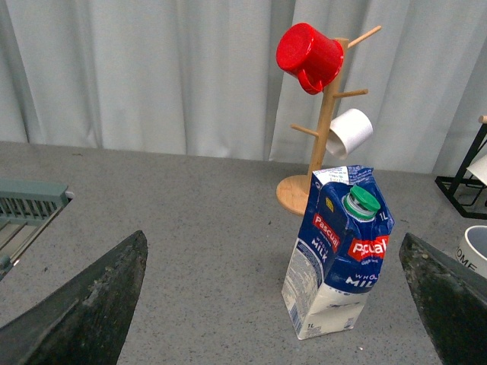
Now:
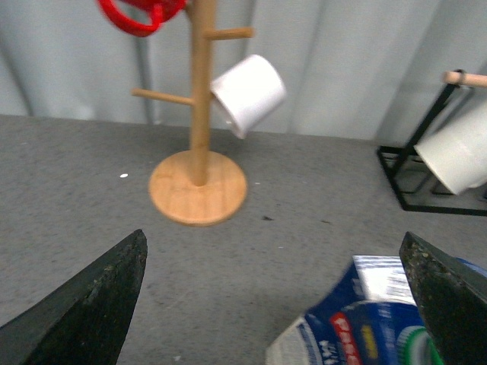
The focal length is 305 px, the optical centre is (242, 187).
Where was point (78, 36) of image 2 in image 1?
[233, 103]
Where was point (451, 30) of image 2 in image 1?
[482, 92]
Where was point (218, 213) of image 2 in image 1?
hidden
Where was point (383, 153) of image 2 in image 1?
[441, 181]
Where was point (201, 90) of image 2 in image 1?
[325, 127]
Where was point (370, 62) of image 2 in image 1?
[424, 115]
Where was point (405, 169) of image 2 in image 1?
[459, 193]
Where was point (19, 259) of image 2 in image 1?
[208, 228]
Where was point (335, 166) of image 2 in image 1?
[403, 188]
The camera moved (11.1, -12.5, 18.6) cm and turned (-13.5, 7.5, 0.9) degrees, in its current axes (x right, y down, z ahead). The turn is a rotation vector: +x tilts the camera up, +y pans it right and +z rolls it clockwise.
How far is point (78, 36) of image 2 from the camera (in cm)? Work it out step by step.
In image 1: (233, 103)
Lens distortion: small
With the camera's turn undone = (233, 103) rotated by (13.5, -7.5, -0.9) degrees = (187, 17)
Parallax in x = 187 - 78 = 109 px
Pixels from centre = 187 - 242 = -55 px
Depth = (focal length × move right - pixels from centre × move ahead) / parallax = (305 × 11.1 - (-55) × 18.6) / 109 = (3385.5 - (-1023)) / 109 = 4408.5 / 109 = 40.4 cm
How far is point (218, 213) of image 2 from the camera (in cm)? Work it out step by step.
In image 1: hidden, so can't triangulate
Estimated depth ≈ 38.0 cm
